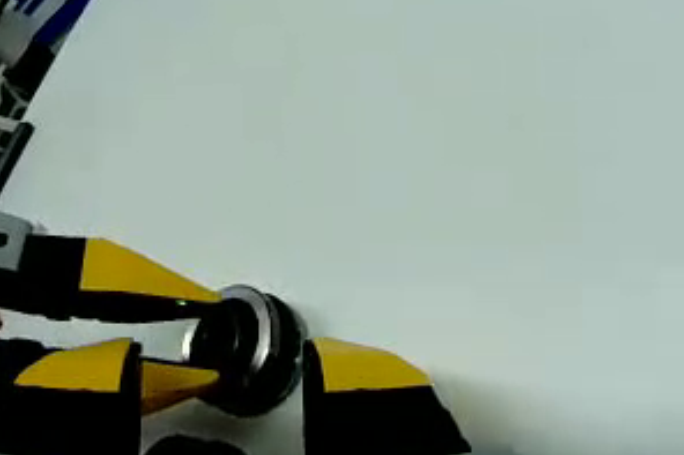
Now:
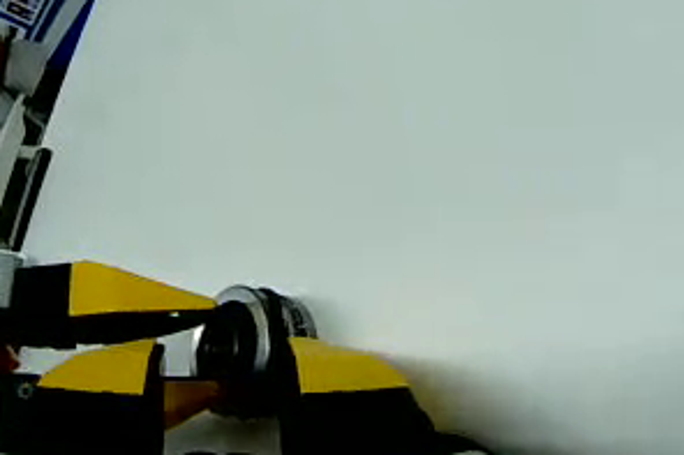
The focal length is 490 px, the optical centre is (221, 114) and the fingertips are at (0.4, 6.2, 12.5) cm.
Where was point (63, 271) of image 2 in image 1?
[77, 244]
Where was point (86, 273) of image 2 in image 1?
[100, 250]
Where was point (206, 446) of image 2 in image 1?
[189, 431]
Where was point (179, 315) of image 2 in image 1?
[184, 304]
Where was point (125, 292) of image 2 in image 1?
[136, 274]
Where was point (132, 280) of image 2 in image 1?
[144, 264]
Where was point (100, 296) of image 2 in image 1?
[111, 275]
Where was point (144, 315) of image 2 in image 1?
[150, 299]
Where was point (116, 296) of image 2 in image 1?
[126, 277]
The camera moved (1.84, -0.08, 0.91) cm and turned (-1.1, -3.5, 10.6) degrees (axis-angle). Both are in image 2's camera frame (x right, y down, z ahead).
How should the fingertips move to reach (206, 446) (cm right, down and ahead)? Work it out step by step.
In image 1: (189, 431)
Lens distortion: too large to triangulate
Estimated depth ~ 15.3 cm
Right of the camera ~ -0.5 cm
Down from the camera ~ 12.5 cm
Offset = (right, down, depth) - fingertips = (-0.5, 12.5, 15.3) - (0.4, 6.2, 12.5) = (-0.9, 6.3, 2.8) cm
Between the fingers? no
